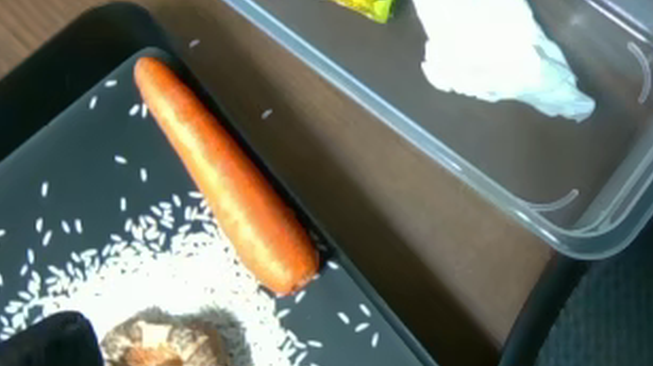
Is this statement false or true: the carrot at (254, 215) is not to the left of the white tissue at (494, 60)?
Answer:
false
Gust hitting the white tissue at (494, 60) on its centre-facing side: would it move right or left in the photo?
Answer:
right
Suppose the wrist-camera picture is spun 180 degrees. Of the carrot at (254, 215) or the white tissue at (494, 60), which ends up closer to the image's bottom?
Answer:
the white tissue
